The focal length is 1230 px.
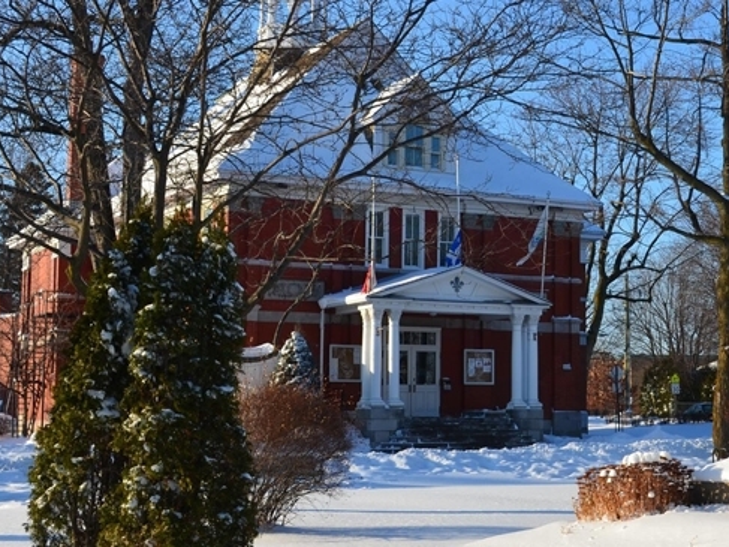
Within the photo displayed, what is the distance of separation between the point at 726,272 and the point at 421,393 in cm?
1692

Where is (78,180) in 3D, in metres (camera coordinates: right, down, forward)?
(-3.07, -1.00, 13.33)

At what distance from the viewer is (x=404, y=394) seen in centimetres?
3698

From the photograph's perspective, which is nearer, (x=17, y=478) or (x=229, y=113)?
(x=229, y=113)

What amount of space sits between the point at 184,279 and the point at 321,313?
2631 cm

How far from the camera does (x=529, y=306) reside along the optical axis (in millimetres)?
35861

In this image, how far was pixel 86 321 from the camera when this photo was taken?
1016cm

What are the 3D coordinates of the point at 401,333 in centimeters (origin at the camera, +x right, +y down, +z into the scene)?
(113, 180, 3711)

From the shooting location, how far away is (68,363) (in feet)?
33.6

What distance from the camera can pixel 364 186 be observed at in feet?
103

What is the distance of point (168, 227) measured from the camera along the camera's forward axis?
997cm

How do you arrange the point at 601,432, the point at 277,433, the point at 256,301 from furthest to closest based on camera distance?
the point at 601,432, the point at 277,433, the point at 256,301

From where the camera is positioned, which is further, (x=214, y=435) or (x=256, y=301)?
(x=256, y=301)

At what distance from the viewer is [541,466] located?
26648mm

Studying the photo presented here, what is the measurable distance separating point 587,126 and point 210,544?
34.3 feet

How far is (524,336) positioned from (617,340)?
36.7 metres

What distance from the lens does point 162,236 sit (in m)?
9.94

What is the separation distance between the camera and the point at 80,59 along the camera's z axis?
11.6 meters

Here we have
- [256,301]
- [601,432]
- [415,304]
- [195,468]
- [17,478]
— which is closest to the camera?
[195,468]

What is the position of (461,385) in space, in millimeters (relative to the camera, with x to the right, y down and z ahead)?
(2982, 3441, 37781)

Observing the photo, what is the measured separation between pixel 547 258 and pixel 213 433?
30446 mm

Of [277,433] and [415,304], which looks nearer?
[277,433]

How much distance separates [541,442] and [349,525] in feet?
68.2
